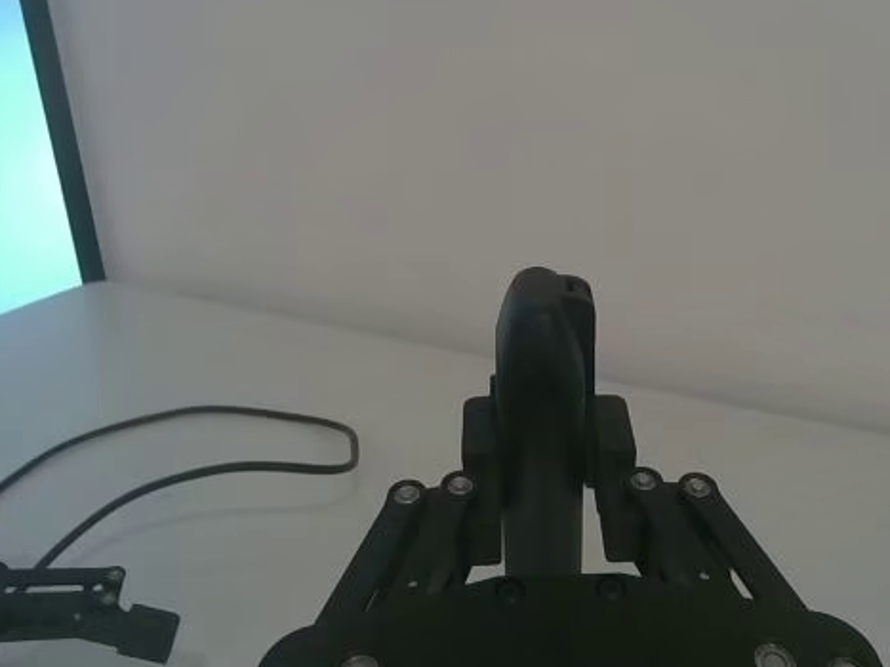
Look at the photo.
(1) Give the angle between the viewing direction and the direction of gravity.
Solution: 65 deg.
